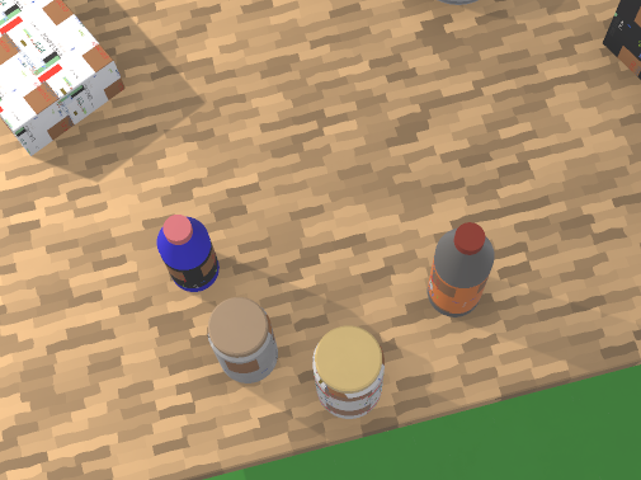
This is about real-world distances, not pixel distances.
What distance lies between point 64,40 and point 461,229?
54.8cm

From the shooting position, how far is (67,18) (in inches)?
52.51

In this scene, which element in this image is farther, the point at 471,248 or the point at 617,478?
the point at 617,478

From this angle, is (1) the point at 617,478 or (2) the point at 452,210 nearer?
(2) the point at 452,210

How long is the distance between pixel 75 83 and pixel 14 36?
10.2 centimetres

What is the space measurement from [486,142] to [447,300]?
0.756 feet

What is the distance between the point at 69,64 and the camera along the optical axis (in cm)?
131.3

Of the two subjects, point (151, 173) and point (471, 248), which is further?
point (151, 173)

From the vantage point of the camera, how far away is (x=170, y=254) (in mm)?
1192

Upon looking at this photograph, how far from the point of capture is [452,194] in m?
1.322

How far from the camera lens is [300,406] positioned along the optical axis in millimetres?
1242

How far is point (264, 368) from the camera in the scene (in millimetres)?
1213

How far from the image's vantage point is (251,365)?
1.171 meters

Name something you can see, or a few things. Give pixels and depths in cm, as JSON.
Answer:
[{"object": "bottle", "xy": [460, 269], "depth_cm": 113.6}, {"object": "jar", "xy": [243, 339], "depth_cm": 113.5}]

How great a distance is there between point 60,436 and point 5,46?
46.9 cm

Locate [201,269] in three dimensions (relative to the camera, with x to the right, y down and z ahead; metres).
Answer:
(-0.133, 0.033, 1.229)

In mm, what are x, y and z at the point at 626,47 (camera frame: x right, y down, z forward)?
(368, -231, 1344)

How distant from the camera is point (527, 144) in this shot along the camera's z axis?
1.341m
